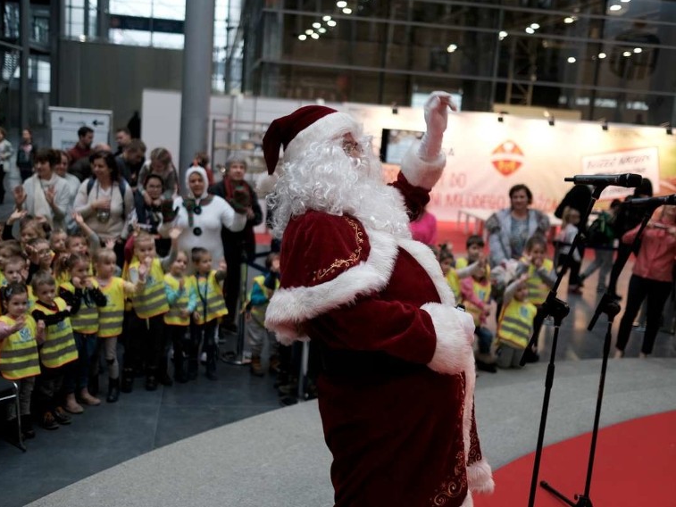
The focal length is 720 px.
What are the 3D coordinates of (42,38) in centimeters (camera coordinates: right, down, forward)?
(-848, -616, 2045)

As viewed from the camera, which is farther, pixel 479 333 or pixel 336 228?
pixel 479 333

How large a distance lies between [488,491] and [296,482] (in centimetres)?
119

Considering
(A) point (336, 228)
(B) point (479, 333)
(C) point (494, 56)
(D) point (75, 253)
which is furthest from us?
(C) point (494, 56)

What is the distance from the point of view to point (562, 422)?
13.7 ft

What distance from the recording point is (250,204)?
6.27 metres

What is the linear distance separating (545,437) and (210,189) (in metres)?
3.71

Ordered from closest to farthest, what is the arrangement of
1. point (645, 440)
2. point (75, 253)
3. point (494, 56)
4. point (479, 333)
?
point (645, 440) < point (75, 253) < point (479, 333) < point (494, 56)

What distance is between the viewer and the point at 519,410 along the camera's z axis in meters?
4.34

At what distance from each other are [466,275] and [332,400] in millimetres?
3776

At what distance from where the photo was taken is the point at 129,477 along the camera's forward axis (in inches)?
132

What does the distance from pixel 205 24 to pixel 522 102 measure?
350 inches

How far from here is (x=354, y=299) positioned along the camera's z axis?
1951mm

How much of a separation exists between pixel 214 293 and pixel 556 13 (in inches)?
534

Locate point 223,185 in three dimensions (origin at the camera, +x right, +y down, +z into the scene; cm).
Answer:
(-101, -61, 635)

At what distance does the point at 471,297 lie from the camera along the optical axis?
5.72 metres

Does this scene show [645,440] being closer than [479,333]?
Yes

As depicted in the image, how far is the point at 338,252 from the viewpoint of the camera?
2014mm

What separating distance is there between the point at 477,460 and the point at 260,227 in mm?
9933

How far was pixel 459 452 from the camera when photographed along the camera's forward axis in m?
2.21

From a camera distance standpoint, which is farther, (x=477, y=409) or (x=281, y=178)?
(x=477, y=409)

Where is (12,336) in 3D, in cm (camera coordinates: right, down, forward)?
(-183, 47, 400)

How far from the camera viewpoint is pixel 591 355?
6546mm
